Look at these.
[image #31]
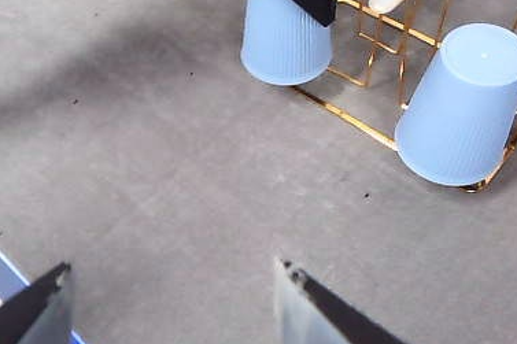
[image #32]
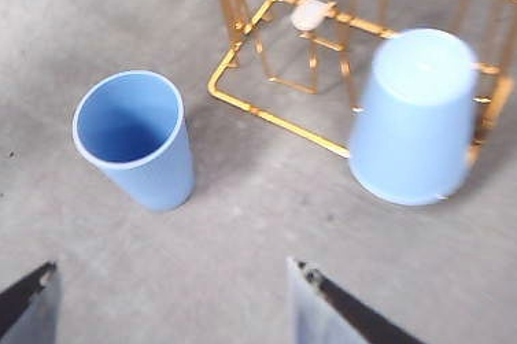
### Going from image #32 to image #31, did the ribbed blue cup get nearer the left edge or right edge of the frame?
right edge

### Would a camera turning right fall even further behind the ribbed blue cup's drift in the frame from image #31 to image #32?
yes

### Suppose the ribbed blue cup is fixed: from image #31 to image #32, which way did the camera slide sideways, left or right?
right

